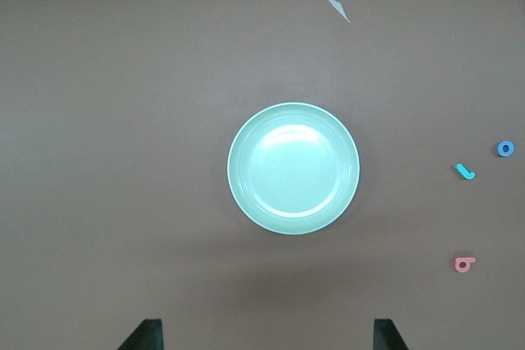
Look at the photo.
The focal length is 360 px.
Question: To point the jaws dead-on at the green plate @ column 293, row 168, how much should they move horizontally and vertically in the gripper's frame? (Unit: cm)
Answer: Move the gripper 1.3 cm to the right and 6.3 cm up.

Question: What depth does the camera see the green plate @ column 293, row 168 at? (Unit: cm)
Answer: That's 55.4 cm.

